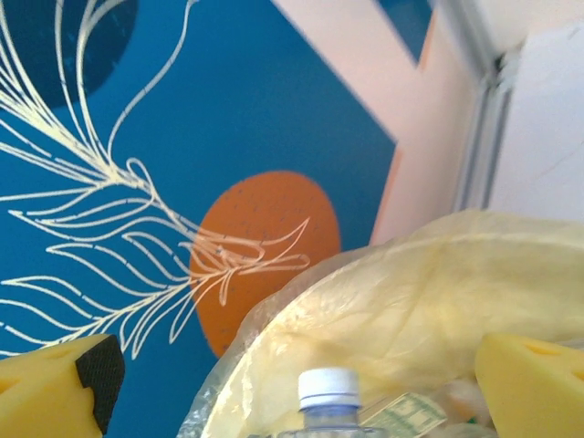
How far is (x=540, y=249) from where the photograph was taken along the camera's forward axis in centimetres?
13.3

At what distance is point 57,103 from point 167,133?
0.193 ft

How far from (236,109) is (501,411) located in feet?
0.757

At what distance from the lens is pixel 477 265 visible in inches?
6.16

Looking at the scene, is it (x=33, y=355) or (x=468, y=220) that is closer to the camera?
(x=33, y=355)

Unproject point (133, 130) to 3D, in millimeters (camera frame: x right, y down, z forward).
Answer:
(-92, -51, 208)

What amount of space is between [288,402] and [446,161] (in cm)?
39.8

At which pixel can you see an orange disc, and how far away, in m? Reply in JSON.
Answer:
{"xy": [265, 246], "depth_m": 0.279}

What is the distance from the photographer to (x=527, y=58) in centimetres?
48.8

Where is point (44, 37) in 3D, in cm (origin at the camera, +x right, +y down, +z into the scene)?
(-12.3, -9.0, 17.7)

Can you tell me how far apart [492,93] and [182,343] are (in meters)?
0.542

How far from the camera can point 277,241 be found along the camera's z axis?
0.944 ft

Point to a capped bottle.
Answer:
(328,391)

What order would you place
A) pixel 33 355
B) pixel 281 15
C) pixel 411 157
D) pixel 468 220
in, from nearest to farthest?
1. pixel 33 355
2. pixel 468 220
3. pixel 281 15
4. pixel 411 157

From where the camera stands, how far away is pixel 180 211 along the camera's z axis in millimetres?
229

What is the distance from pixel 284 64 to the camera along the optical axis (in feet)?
0.940

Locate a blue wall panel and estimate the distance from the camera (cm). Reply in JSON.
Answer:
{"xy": [228, 109], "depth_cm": 25.2}

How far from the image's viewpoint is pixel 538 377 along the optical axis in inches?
2.75

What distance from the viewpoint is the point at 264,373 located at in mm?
207

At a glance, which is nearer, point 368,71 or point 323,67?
point 323,67
